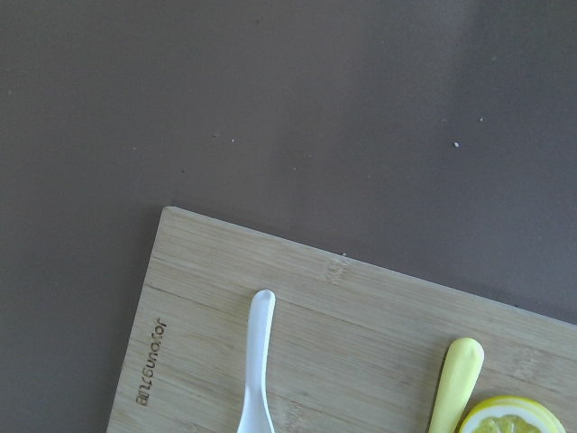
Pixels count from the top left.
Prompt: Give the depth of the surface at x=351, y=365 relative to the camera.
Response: 0.291 meters

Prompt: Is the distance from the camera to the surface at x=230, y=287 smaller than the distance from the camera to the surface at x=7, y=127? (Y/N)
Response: Y

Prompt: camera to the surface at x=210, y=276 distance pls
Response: 0.315 meters

